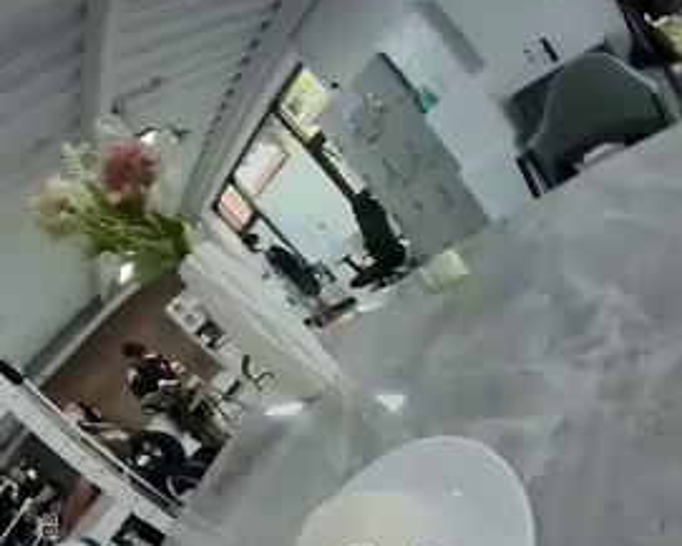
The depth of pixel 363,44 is 328.4 cm.
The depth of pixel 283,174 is 520.3 cm.
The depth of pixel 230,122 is 471.3 cm.
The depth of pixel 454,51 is 257.0 cm.
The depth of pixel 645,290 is 18.9 cm.
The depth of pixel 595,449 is 13.2 cm.
